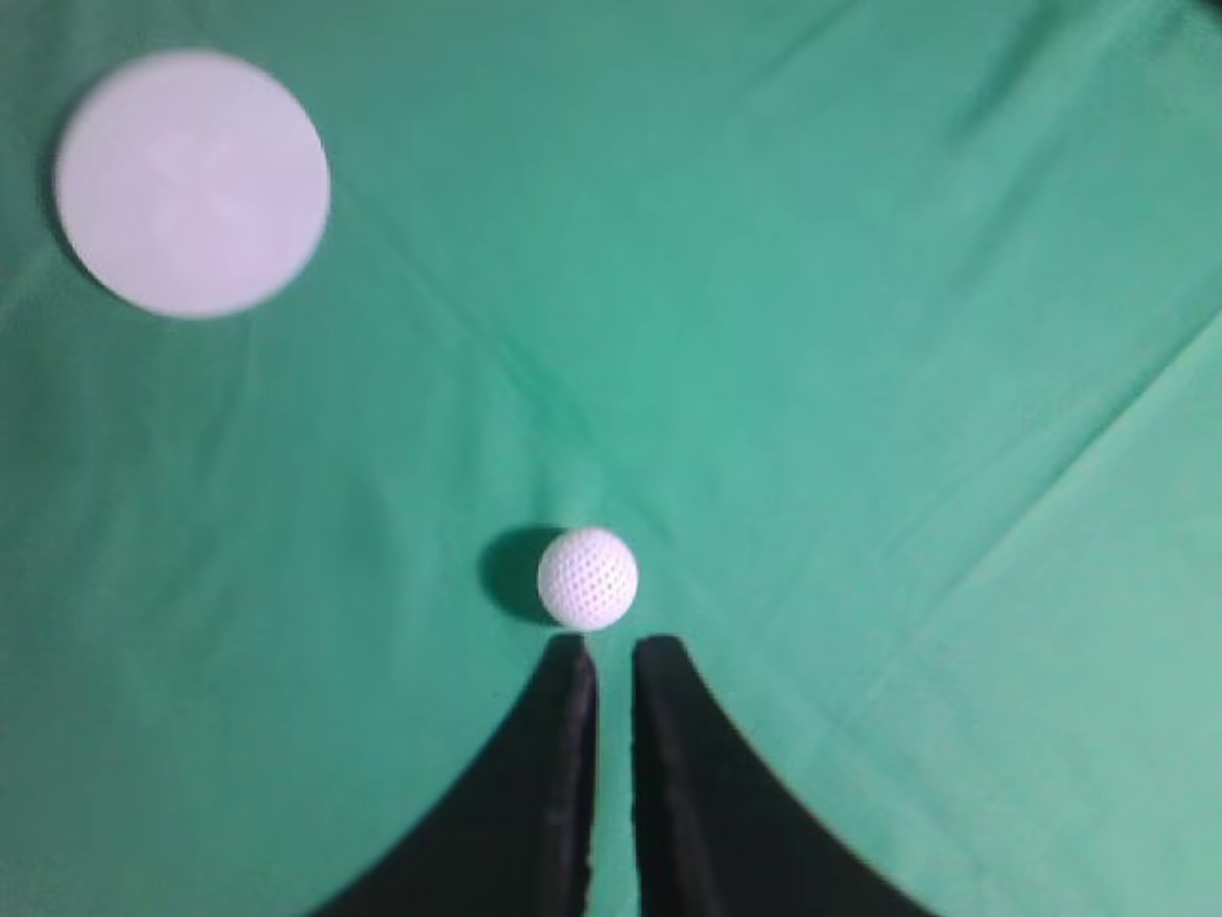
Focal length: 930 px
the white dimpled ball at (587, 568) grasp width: 3.9 cm
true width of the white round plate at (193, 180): 13.0 cm
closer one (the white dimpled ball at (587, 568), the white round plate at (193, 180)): the white dimpled ball
